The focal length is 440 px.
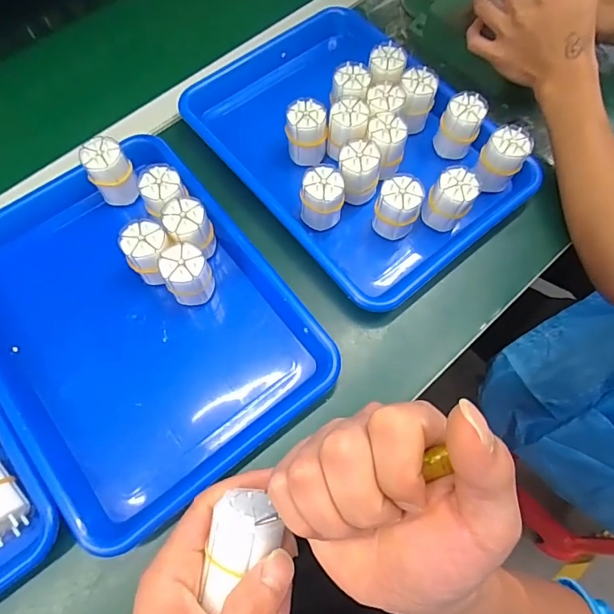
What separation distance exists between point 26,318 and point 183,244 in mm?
176

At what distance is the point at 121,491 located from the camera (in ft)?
1.195

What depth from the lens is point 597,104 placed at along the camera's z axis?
1.414 feet

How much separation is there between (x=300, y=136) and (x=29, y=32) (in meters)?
0.537

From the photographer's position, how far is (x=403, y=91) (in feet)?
1.458

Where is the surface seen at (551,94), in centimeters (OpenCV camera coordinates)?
(24.9, -21.6, 45.0)

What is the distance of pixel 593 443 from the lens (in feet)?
1.859

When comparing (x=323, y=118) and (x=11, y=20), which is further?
(x=11, y=20)

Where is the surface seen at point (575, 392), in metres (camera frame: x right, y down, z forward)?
(0.358, 0.114, 0.590)

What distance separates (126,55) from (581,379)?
0.901 m

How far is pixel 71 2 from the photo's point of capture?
67.3 cm

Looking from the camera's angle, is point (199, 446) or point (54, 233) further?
point (54, 233)

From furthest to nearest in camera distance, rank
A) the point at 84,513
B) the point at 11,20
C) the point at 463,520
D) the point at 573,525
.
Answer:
the point at 573,525
the point at 11,20
the point at 84,513
the point at 463,520

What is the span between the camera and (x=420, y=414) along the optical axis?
17.9 centimetres

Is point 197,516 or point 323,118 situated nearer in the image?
point 197,516

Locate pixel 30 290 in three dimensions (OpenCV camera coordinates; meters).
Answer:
(-0.269, -0.016, 0.431)

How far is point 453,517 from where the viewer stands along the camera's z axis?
0.594 feet

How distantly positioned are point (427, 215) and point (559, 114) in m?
0.165

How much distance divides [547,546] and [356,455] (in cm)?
103.2

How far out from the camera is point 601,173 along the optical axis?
1.358ft

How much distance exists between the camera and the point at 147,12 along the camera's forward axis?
2.512ft

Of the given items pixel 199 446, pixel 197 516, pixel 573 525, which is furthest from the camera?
pixel 573 525

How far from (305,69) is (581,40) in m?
0.297
